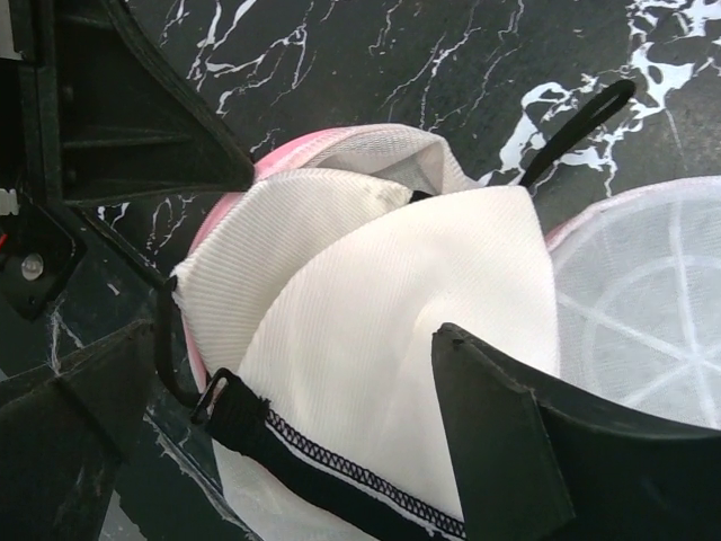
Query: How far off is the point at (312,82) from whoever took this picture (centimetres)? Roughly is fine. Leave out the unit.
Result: 29
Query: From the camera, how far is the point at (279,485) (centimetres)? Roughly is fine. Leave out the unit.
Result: 17
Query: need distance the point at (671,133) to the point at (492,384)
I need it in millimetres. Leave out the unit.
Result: 201
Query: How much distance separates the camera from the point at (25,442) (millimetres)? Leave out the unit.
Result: 75
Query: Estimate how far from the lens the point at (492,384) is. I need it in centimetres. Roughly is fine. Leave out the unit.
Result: 10
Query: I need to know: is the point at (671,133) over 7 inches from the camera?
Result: Yep
